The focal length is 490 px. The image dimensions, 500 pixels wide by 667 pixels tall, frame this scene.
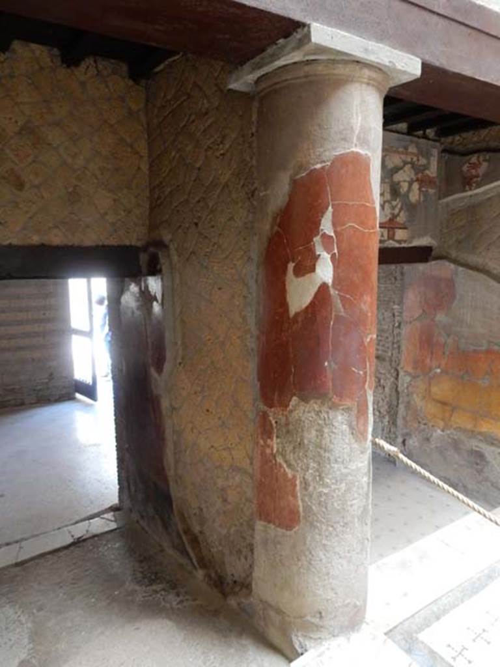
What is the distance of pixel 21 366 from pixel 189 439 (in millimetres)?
4177

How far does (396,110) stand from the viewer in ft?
6.70

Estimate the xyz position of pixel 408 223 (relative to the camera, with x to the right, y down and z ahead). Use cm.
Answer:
(81, -56, 250)

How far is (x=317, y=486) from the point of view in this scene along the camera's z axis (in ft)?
3.98

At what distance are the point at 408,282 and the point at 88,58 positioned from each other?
77.1 inches

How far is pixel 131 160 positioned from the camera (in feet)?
5.72

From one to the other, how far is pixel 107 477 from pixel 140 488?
1503mm

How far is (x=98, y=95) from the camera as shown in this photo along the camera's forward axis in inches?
64.6

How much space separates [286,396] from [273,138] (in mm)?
629

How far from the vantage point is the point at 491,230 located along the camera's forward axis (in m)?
2.39

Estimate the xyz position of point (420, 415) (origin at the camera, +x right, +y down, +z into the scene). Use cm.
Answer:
(100, 48, 286)

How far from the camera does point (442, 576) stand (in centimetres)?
154

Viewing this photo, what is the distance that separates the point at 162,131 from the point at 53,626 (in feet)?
5.43

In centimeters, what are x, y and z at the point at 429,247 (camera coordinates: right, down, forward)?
(97, -46, 264)

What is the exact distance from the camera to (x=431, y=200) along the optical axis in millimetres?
2545

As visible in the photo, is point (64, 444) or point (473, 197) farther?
point (64, 444)

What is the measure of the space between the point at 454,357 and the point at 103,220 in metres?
1.95

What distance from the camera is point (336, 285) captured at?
115cm

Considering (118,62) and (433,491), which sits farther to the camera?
(433,491)

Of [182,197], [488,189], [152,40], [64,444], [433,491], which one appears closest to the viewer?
[152,40]

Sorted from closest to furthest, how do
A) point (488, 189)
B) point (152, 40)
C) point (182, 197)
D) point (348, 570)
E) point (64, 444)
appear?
point (152, 40) < point (348, 570) < point (182, 197) < point (488, 189) < point (64, 444)

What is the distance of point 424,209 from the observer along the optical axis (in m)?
2.53

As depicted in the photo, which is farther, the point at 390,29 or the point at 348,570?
the point at 348,570
